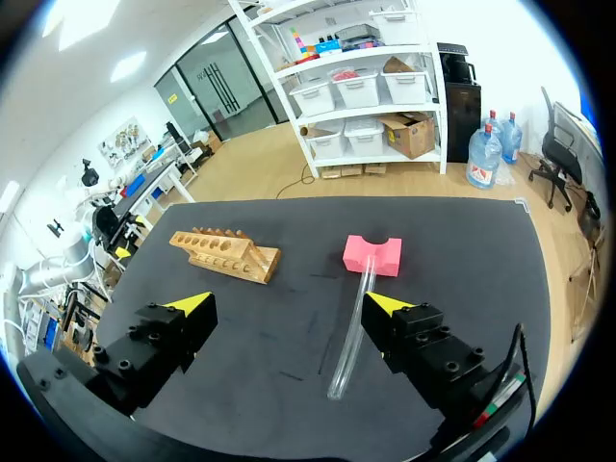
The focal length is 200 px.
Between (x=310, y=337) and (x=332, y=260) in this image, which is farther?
(x=332, y=260)

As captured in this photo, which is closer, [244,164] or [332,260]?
[332,260]

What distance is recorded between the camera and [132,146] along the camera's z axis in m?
3.213

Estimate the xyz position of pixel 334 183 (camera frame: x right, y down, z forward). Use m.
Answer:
(0.329, -0.348, 1.693)

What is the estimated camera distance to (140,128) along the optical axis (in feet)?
10.733

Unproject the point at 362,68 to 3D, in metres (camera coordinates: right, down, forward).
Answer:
(0.533, -1.246, 1.214)

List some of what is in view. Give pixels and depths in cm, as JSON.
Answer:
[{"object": "tube", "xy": [351, 337], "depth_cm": 22.6}, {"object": "pink block", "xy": [372, 255], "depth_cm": 26.7}, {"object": "rack", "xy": [224, 253], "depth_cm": 30.0}]

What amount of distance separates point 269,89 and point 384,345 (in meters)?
3.710

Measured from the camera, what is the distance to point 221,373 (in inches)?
9.69

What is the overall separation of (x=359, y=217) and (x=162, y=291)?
505 mm

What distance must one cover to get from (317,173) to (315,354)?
1.712 m

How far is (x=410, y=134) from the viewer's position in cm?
113.1

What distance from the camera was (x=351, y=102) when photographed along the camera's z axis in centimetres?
117.2

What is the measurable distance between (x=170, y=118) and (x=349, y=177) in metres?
4.728

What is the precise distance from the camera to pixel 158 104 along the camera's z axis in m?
3.482

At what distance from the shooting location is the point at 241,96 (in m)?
3.116

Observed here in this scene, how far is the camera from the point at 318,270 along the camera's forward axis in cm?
32.2

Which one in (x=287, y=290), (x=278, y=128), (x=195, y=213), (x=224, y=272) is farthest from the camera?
(x=278, y=128)
